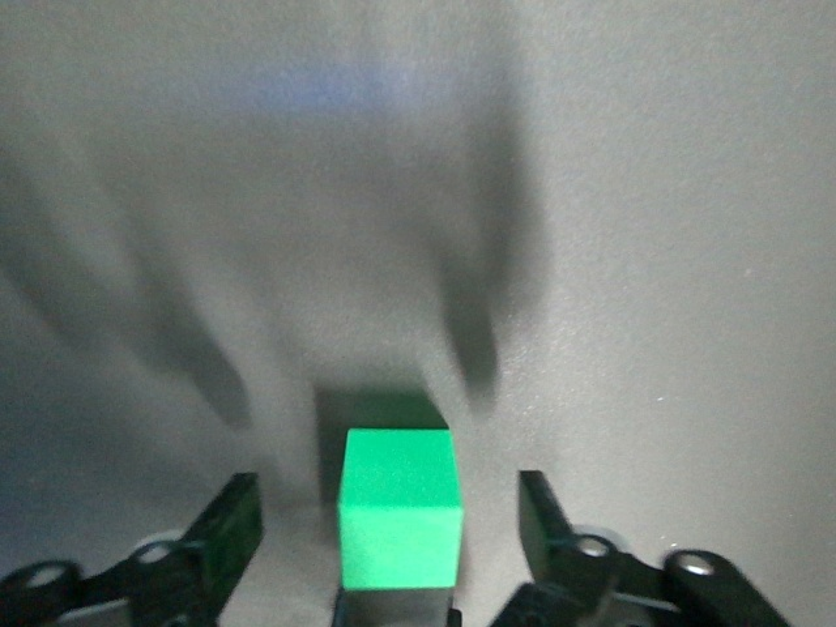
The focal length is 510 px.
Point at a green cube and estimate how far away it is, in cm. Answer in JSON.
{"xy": [401, 512], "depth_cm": 13.1}
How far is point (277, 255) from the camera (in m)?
0.140
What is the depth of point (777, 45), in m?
0.119
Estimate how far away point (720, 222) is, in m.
0.139
